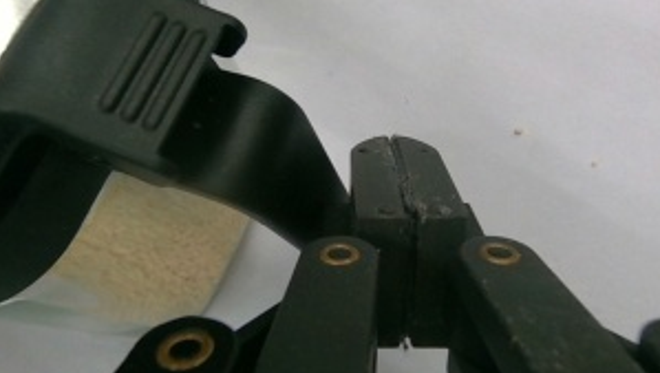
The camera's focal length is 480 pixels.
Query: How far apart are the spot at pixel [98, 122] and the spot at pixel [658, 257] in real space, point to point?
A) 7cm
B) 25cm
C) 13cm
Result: C
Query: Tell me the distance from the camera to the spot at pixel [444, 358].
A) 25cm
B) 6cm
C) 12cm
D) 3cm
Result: C
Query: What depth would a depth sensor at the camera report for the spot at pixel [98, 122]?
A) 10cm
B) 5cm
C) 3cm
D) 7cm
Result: D
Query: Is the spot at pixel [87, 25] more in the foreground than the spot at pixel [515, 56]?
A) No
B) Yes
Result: B
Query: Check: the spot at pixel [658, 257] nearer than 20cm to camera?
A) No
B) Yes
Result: B
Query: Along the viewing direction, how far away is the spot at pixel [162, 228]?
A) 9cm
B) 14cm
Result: B
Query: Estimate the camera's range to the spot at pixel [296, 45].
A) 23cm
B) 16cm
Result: B
